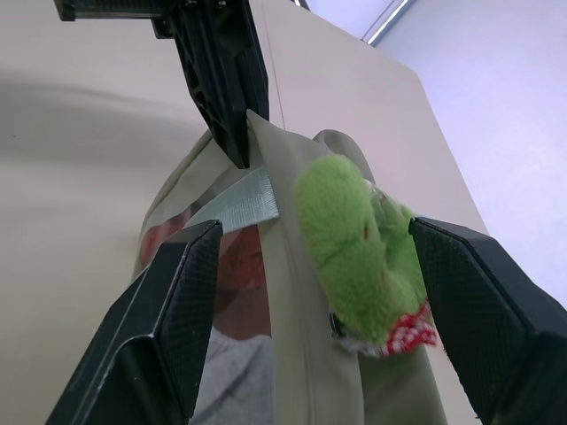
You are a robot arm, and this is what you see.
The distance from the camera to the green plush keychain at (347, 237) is 94 millimeters.
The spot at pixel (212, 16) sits 147 millimeters from the camera.
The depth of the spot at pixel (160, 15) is 148 millimeters.
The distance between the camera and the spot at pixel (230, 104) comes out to 150 millimeters.
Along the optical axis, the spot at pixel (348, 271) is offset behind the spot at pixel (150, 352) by 35 millimeters.
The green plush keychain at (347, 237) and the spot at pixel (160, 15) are 127 millimeters apart.
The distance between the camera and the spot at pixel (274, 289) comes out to 108 millimeters.
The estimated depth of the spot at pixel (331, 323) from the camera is 96 millimeters.
